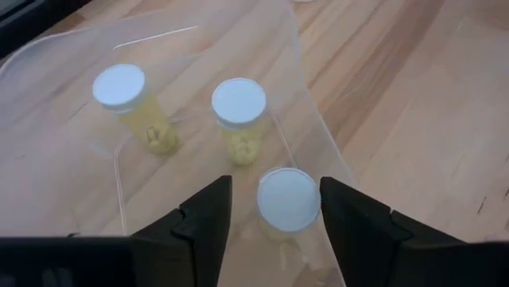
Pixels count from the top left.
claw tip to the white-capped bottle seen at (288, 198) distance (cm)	0.5
